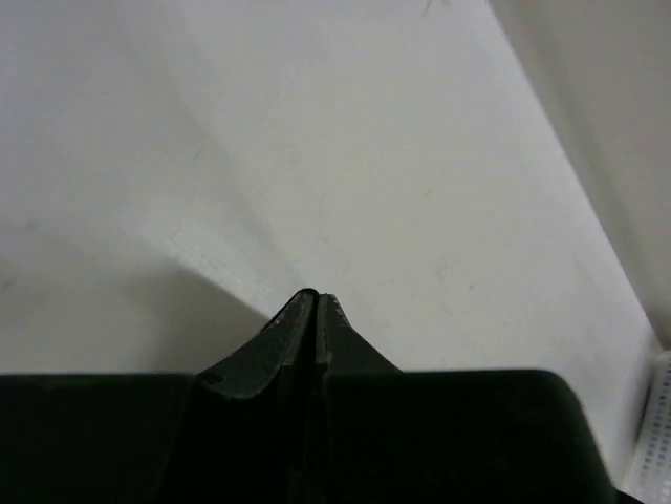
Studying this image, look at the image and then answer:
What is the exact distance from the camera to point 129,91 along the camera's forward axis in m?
0.183

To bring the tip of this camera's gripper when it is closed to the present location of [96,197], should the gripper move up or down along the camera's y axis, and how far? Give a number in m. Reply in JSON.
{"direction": "up", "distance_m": 0.043}

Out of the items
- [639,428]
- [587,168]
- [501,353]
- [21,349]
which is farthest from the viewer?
[639,428]

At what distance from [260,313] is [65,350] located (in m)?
0.092

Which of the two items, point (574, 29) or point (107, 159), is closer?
point (107, 159)

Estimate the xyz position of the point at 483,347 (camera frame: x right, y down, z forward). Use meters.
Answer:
(0.135, 0.077, 0.352)

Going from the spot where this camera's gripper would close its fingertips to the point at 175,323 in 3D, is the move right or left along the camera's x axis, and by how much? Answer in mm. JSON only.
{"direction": "left", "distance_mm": 70}

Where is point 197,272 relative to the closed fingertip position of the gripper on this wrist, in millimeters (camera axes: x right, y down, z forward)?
(-60, -9, 55)

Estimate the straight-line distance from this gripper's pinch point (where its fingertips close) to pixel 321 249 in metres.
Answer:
0.101

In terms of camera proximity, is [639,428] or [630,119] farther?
[639,428]

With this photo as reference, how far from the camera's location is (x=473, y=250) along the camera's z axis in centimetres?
33.6

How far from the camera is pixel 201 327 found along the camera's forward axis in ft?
0.680

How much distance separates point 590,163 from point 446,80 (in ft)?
0.810

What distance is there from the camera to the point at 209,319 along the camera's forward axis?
209mm

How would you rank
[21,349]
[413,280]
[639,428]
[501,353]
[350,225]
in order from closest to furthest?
1. [21,349]
2. [350,225]
3. [413,280]
4. [501,353]
5. [639,428]

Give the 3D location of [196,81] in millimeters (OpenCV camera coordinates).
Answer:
(-65, -87, 200)

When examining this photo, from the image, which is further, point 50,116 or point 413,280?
point 413,280

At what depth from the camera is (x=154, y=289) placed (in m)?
0.193

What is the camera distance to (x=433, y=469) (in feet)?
0.094

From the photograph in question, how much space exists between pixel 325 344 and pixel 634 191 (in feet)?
1.663

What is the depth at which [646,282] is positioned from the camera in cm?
56.7

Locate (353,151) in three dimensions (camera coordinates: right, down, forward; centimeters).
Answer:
(1.7, -6.7, 25.9)

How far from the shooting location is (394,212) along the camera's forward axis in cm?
28.3

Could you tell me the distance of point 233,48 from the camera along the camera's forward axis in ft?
0.690

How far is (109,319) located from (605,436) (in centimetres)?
60.1

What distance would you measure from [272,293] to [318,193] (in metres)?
0.065

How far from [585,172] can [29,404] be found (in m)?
0.531
